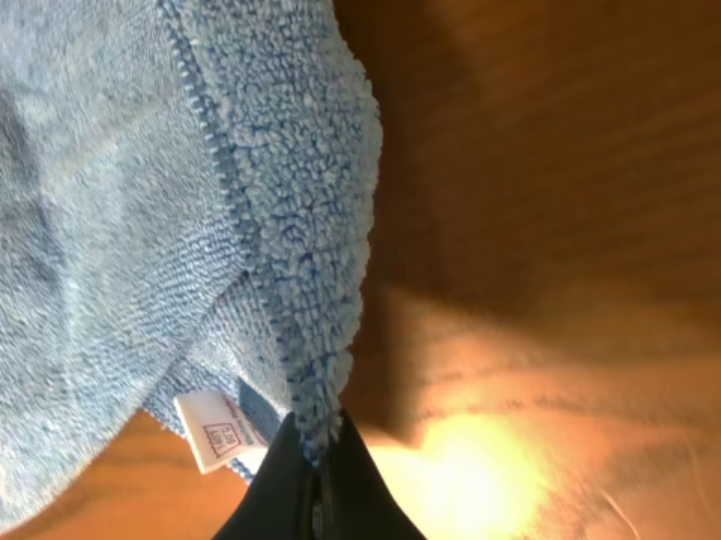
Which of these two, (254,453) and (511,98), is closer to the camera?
(511,98)

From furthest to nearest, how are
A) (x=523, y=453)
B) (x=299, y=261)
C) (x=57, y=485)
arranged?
(x=57, y=485) → (x=523, y=453) → (x=299, y=261)

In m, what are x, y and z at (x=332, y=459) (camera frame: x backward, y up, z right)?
(-0.074, -0.029, -0.004)

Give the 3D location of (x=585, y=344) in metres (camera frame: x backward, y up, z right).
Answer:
(-0.114, -0.016, 0.049)

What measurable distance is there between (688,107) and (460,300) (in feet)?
0.192

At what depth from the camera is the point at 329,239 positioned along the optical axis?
99 mm

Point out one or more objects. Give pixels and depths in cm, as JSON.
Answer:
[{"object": "small white tag", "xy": [211, 432], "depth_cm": 13.1}]

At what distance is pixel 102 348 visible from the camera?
0.467 feet

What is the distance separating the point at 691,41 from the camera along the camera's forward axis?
0.324ft

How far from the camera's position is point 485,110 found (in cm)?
11.1

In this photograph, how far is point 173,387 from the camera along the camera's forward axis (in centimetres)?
14.0

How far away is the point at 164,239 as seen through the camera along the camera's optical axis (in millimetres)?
129

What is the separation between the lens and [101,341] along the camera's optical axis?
142 millimetres

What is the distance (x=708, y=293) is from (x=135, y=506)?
178 mm

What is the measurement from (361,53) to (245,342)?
7.7 cm

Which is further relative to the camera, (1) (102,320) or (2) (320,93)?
(1) (102,320)

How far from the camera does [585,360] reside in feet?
0.375

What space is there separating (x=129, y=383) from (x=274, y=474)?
0.308 feet
